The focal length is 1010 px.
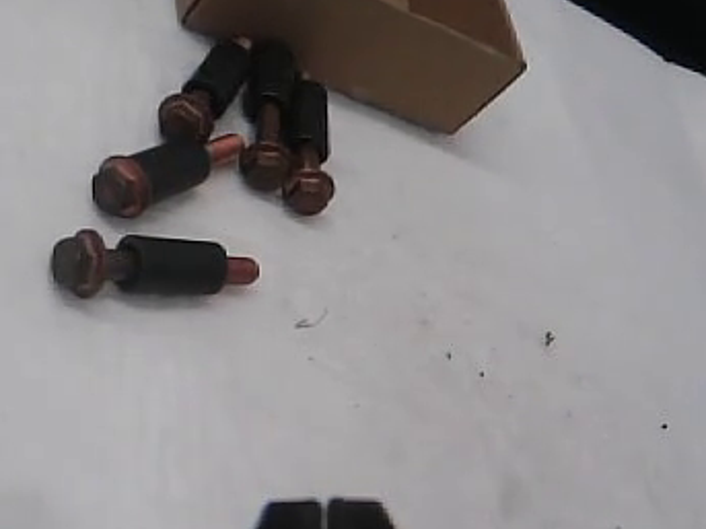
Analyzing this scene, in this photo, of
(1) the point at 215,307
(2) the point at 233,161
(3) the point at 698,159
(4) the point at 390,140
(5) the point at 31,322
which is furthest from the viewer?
(3) the point at 698,159

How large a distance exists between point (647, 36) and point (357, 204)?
46.6 centimetres

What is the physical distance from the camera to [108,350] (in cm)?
29.4

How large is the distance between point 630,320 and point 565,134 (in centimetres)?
11.9

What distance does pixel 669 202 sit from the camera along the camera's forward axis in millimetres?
609

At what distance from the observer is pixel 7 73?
12.93 inches

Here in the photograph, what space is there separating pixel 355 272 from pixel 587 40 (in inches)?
13.58

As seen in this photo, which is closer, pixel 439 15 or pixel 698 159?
pixel 439 15

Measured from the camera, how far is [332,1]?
397 mm

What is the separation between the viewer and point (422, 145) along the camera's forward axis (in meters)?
0.47

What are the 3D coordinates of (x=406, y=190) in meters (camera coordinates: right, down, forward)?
(0.023, -0.032, 0.440)

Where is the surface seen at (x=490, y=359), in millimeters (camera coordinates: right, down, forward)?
(56, 38, 413)

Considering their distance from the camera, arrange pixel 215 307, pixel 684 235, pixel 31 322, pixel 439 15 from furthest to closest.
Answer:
pixel 684 235, pixel 439 15, pixel 215 307, pixel 31 322

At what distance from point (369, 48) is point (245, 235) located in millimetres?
109

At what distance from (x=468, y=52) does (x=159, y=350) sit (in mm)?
200

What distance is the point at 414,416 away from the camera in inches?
14.37

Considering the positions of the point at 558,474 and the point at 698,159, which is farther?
the point at 698,159

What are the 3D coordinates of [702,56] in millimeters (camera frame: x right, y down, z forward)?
(274, -163, 822)

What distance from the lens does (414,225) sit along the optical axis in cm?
43.0

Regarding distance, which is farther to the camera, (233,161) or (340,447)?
(233,161)

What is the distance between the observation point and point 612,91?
64.4cm

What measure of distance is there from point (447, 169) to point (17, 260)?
0.23m

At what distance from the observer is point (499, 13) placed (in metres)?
0.47
